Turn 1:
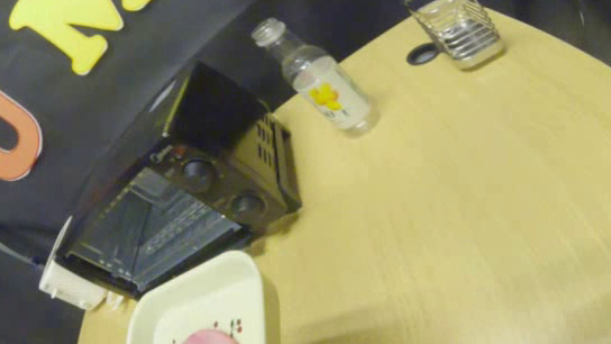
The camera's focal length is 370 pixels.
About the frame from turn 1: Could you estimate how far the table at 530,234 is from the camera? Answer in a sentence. I'd say 0.237 m.
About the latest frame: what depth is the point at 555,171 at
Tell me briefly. Estimated at 0.253 m.
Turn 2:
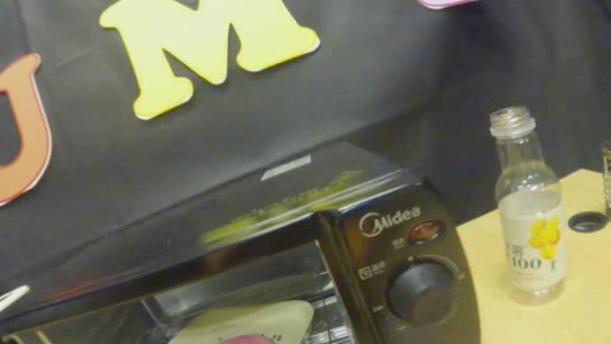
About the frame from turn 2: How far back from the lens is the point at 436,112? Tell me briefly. 0.603 m, roughly.
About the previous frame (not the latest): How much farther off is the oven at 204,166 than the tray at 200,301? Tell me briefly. By about 0.178 m.
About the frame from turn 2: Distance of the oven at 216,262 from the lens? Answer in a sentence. It's roughly 0.169 m from the lens.
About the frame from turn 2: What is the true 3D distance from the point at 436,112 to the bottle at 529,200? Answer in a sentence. It comes to 0.367 m.
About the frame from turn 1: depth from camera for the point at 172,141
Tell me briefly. Depth: 0.338 m.
